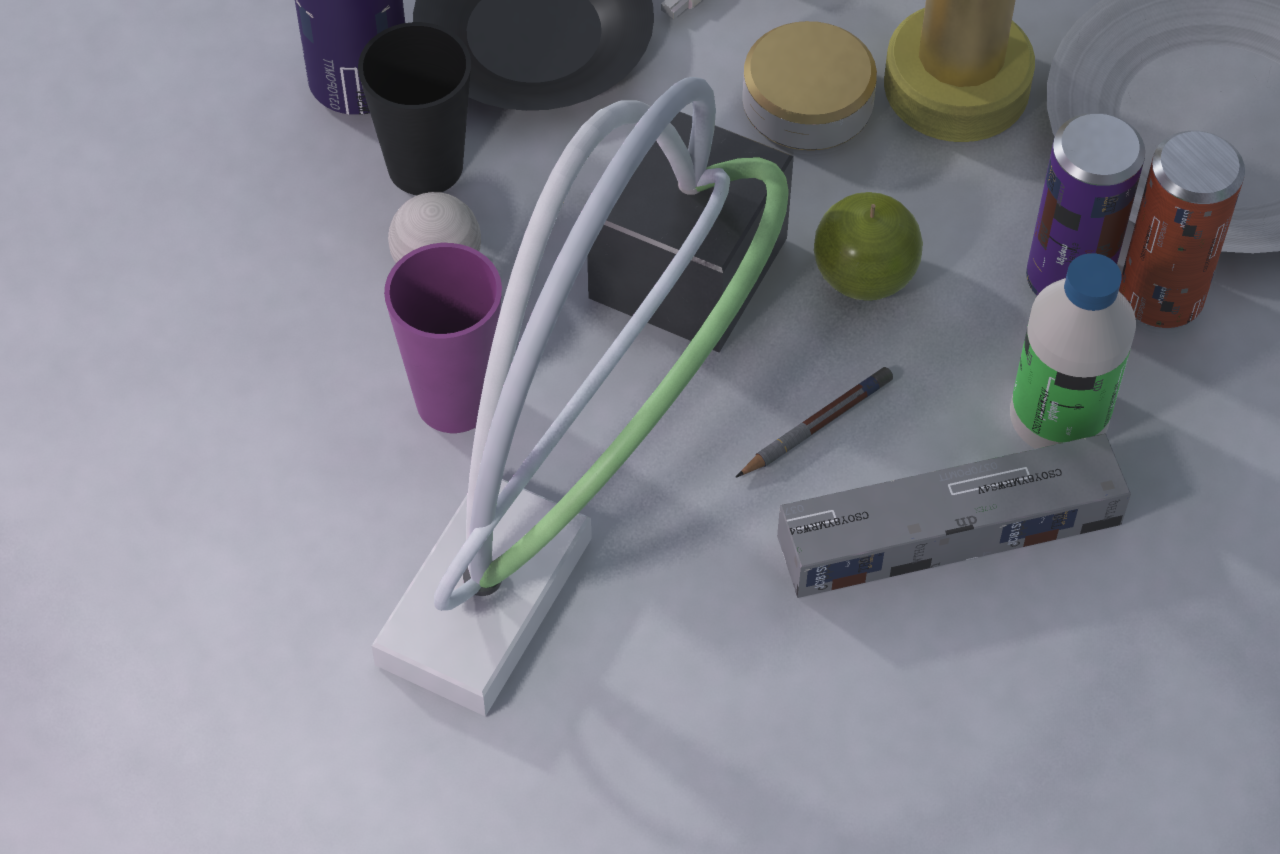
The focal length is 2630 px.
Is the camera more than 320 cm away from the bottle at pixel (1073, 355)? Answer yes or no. No
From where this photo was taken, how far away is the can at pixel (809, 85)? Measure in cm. Maybe 167 cm.
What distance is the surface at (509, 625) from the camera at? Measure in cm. I'd say 147 cm.
